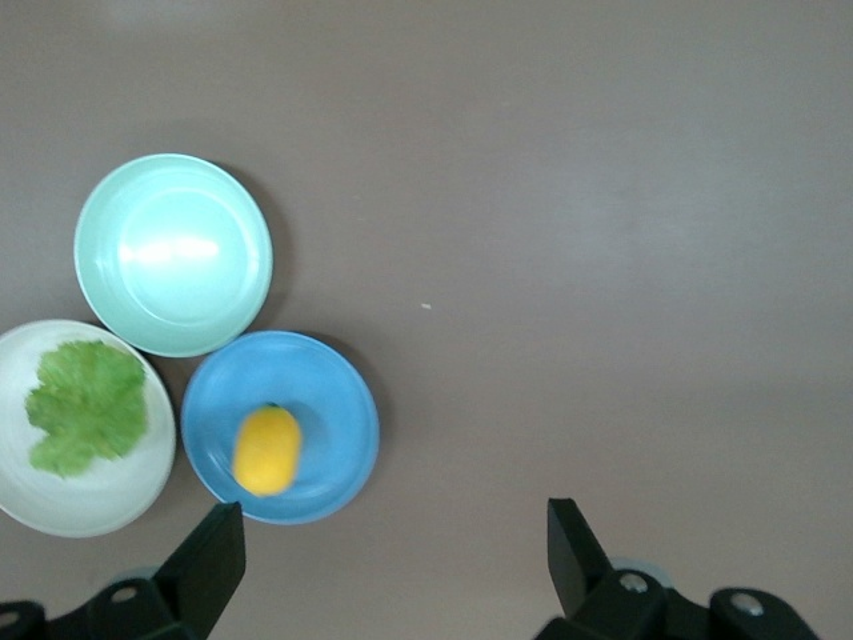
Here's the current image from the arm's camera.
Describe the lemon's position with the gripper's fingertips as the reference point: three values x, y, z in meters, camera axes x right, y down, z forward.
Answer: [-0.139, 0.058, 0.310]
